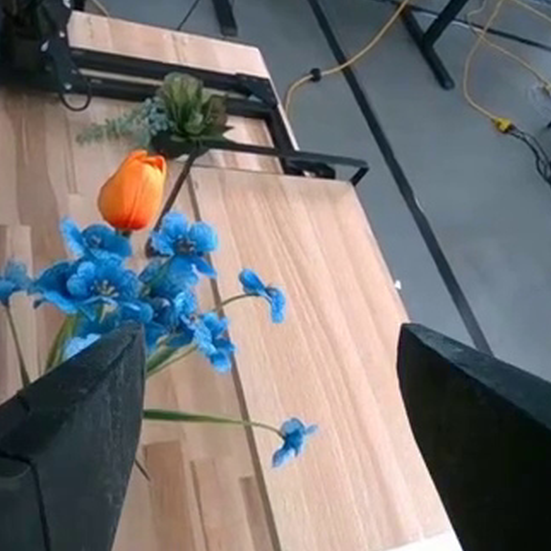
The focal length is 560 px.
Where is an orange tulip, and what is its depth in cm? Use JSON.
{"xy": [132, 194], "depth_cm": 29.2}
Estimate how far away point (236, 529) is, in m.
0.510
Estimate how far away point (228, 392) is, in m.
0.585
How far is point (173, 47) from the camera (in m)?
0.888
